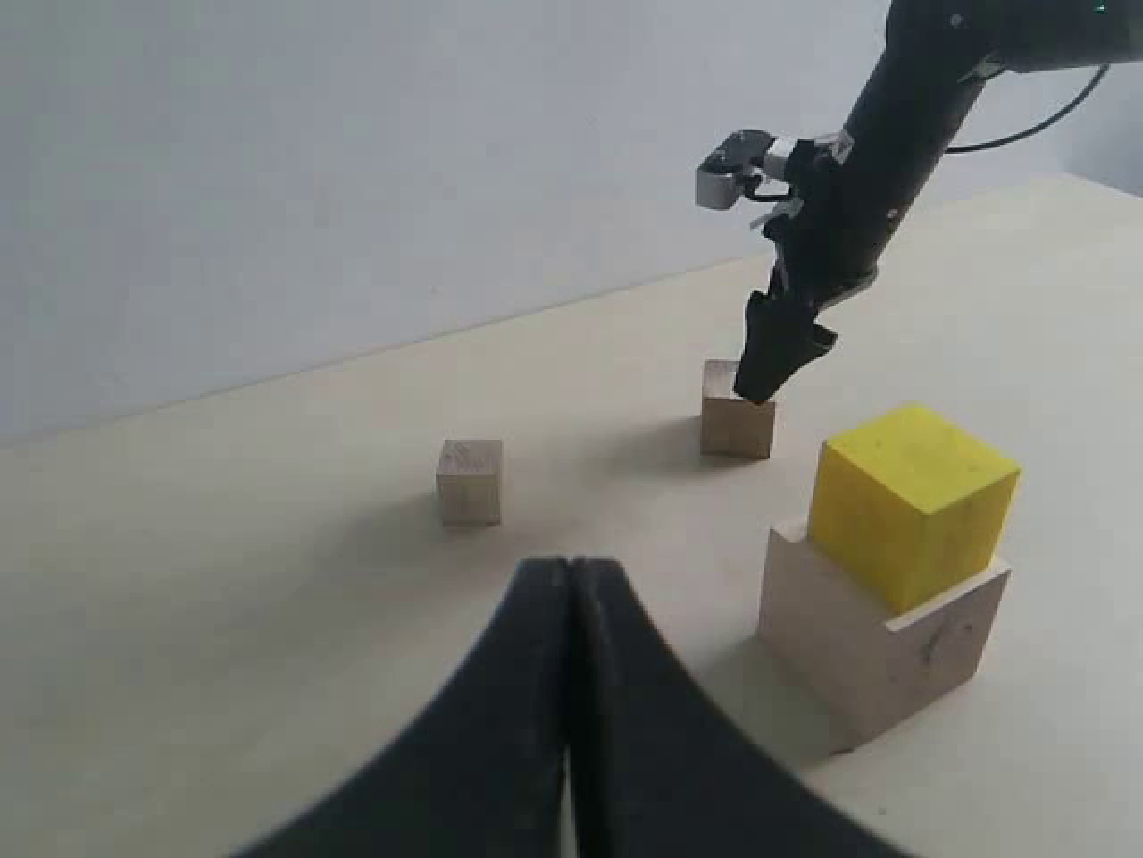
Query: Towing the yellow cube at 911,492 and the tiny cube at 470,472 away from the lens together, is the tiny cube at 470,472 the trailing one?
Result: no
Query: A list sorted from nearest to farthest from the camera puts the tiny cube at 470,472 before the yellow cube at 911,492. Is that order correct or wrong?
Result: wrong
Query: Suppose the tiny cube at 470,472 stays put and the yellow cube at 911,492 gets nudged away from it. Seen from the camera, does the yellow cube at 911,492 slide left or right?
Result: right
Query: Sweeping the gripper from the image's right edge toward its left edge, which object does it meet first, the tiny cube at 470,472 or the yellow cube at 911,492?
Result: the yellow cube
